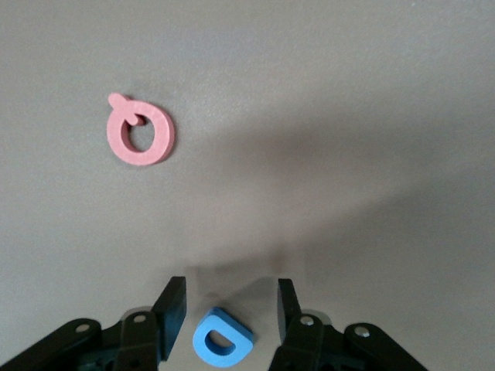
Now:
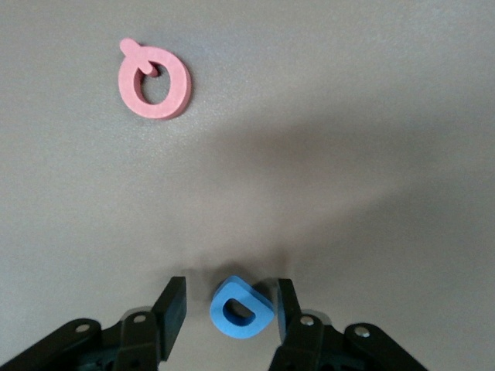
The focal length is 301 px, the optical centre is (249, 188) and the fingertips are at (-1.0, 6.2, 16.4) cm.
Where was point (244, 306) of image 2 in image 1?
[225, 337]
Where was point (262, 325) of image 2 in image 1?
[242, 354]
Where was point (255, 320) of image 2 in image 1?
[235, 350]
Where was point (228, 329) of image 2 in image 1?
[210, 358]
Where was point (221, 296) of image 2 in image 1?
[204, 327]
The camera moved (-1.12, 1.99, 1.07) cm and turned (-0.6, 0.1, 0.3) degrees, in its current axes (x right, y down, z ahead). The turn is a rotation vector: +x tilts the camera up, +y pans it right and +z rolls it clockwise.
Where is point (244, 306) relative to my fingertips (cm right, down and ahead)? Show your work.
Same point in image 1: (225, 337)
Lens distortion: small
Without the rotation = (225, 337) rotated by (0.6, -0.1, -0.3) degrees = (225, 333)
Parallax in y = 333 - 306 = 27 px
Pixels from centre = 333 - 188 = 145 px
Depth = (focal length × move down - pixels from centre × move ahead) / parallax = (301 × 1.99 - 145 × 1.07) / 27 = (598.99 - 155.15) / 27 = 443.84 / 27 = 16.4 cm
Right of the camera = (x - centre x) × depth / focal length = (244 - 249) × 16.4 / 301 = -0.3 cm
Down from the camera = (y - centre y) × depth / focal length = (306 - 188) × 16.4 / 301 = 6.4 cm
From the fingertips = (right, down, depth) - fingertips = (-0.3, 6.4, 16.4) - (-1.0, 6.2, 16.4) = (0.7, 0.2, 0.0) cm
Would closing now pinch that exact spot? yes
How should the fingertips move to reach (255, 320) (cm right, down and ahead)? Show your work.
Same point in image 1: (235, 350)
Lens distortion: small
Without the rotation = (235, 350) rotated by (0.6, -0.1, -0.3) degrees = (235, 346)
Parallax in y = 346 - 320 = 26 px
Pixels from centre = 346 - 188 = 158 px
Depth = (focal length × move down - pixels from centre × move ahead) / parallax = (301 × 1.99 - 158 × 1.07) / 26 = (598.99 - 169.06) / 26 = 429.93 / 26 = 16.5 cm
Right of the camera = (x - centre x) × depth / focal length = (255 - 249) × 16.5 / 301 = 0.3 cm
Down from the camera = (y - centre y) × depth / focal length = (320 - 188) × 16.5 / 301 = 7.2 cm
From the fingertips = (right, down, depth) - fingertips = (0.3, 7.2, 16.5) - (-1.0, 6.2, 16.4) = (1.3, 1.0, 0.1) cm
Would closing now pinch that exact spot? maybe
